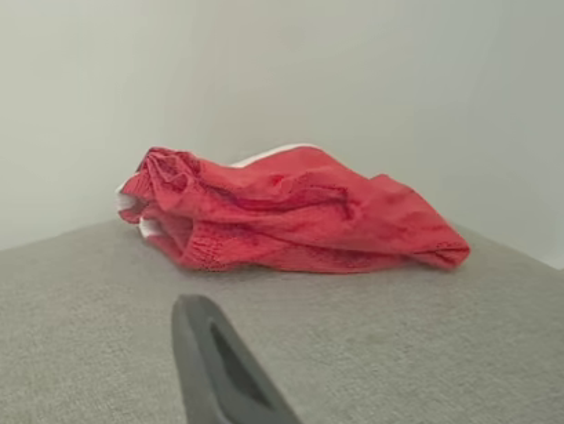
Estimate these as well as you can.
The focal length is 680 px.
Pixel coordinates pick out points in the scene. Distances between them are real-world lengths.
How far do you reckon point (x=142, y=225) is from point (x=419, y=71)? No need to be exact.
416 mm
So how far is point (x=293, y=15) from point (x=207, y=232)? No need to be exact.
364 mm
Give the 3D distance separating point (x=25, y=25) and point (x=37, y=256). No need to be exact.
242 mm
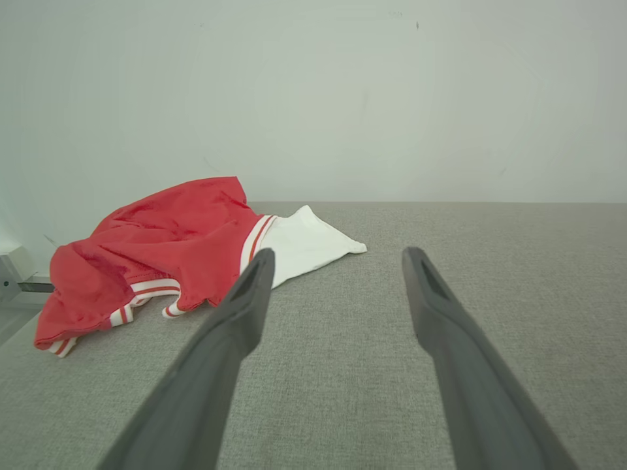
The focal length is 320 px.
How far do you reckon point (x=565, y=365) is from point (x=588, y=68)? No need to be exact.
564 mm
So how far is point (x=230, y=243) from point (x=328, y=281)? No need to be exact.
120 mm
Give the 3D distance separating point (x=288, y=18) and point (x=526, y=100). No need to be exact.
438 mm
